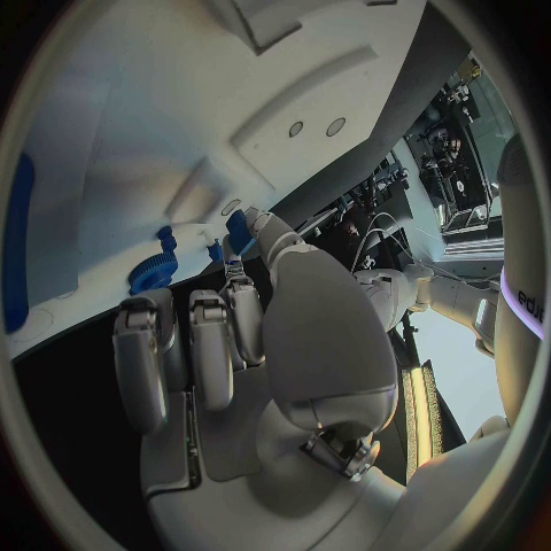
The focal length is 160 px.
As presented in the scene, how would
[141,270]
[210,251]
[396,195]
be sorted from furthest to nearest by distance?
[396,195]
[210,251]
[141,270]

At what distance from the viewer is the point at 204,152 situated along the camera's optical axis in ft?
0.259

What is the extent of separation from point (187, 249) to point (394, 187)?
5.250 feet

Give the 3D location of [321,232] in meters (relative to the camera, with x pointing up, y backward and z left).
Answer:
(0.496, -2.132, -0.731)

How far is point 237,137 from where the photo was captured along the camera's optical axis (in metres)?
0.083

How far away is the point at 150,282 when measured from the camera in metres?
0.140

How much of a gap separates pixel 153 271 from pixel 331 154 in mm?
236

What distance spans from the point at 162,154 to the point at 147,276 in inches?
4.60

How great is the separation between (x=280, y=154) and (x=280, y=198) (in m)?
0.107

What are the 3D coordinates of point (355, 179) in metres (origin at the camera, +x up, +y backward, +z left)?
(0.245, -0.417, -0.269)

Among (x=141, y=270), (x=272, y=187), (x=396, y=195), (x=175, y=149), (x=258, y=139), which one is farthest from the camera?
(x=396, y=195)

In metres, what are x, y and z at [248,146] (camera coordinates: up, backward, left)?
(0.068, -0.088, 0.015)

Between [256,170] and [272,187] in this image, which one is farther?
[272,187]

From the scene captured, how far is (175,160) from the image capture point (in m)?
0.069

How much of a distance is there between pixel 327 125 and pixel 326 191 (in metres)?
0.282

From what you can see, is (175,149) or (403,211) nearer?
(175,149)

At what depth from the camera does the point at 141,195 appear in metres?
0.070

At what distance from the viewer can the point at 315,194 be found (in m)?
0.333

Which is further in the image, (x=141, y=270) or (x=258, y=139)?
(x=141, y=270)

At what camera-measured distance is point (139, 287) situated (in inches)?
5.39

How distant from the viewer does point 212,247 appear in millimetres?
215

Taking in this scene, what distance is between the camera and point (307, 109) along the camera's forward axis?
80 millimetres

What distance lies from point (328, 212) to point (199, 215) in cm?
149.9
